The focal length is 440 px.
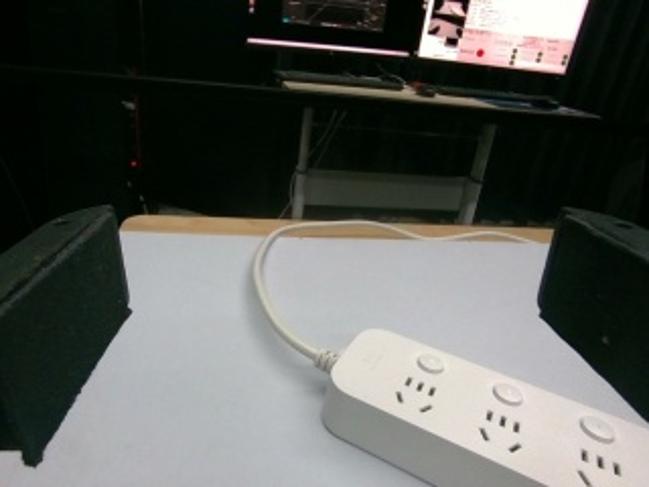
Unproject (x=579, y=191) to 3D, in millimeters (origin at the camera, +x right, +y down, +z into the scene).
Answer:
(1409, -287, 2511)

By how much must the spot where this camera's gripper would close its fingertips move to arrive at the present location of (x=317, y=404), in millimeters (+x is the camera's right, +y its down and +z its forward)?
(-8, 94, 151)

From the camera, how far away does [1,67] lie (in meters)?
1.026

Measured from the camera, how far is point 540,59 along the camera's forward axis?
1.703 m

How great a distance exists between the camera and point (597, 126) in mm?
1342

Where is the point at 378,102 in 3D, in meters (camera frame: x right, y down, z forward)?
(0.151, -0.399, 1.256)

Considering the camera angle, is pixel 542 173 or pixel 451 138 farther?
pixel 542 173

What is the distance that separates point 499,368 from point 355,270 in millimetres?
160

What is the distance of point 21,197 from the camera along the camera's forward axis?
4.326 ft

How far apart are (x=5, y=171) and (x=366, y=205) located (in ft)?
4.479

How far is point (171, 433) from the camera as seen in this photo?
0.750 feet

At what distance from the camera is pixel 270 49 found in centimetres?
161.6

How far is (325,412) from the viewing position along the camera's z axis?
9.62 inches

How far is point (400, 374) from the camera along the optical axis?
251 millimetres

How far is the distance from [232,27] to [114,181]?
700mm

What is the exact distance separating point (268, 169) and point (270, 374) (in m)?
1.696

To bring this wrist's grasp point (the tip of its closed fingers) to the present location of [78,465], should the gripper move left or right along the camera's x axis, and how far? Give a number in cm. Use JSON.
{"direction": "left", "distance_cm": 12.2}

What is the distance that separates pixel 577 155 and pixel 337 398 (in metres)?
2.641

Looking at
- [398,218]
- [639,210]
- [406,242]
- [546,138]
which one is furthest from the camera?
[546,138]

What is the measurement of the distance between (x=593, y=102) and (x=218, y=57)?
188.9 cm

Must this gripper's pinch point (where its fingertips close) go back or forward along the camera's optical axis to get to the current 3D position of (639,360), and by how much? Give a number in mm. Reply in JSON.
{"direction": "back", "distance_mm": 34}

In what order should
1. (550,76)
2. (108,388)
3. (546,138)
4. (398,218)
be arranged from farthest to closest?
(546,138) > (398,218) > (550,76) > (108,388)

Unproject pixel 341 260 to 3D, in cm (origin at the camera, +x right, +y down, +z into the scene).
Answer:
(1.7, 1.8, 45.2)

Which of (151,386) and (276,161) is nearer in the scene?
(151,386)

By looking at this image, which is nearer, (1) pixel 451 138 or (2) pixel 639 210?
(2) pixel 639 210

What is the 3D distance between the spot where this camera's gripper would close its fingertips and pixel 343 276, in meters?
0.307

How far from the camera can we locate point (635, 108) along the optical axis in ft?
7.526
